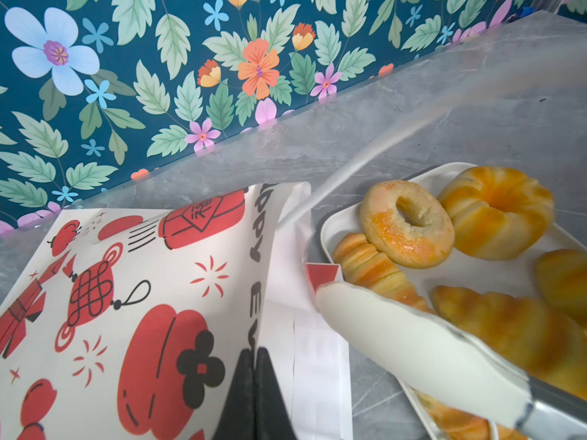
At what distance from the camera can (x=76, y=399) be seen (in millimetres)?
107

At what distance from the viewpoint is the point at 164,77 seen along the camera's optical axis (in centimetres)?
33.4

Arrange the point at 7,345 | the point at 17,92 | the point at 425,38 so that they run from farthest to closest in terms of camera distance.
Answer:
the point at 425,38
the point at 17,92
the point at 7,345

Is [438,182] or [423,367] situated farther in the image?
[438,182]

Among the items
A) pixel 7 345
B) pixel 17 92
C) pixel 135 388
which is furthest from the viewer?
pixel 17 92

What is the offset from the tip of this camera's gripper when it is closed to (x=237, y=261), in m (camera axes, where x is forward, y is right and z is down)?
(0.036, -0.016, -0.031)

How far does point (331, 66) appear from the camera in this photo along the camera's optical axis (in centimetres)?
45.2

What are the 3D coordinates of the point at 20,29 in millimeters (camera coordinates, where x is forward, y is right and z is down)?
(232, -303, -200)

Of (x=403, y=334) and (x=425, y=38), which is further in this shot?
(x=425, y=38)

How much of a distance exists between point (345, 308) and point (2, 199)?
1.732 ft

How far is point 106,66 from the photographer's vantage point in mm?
292

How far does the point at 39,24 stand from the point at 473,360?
18.10 inches

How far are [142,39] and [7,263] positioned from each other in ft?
1.207

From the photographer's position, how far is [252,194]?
153 mm

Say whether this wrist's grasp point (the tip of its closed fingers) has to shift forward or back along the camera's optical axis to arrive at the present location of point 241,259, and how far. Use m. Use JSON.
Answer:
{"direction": "forward", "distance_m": 0.036}

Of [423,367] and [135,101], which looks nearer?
[423,367]

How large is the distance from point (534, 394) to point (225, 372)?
11.9 centimetres

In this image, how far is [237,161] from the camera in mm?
387

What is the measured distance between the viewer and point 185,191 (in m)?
0.362

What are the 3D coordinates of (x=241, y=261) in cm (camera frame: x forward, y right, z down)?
(12.7, -2.9, 2.1)

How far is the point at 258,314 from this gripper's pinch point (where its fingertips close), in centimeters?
1.8

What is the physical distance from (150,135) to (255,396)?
422 millimetres

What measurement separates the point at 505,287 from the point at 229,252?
28.0cm

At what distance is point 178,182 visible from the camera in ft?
1.214

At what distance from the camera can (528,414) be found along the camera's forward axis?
106 mm

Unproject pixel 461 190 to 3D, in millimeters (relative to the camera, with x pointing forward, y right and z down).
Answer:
(282, 169, -28)

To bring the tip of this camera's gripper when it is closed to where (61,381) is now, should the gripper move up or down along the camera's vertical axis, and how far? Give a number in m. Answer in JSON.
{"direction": "down", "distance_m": 0.029}
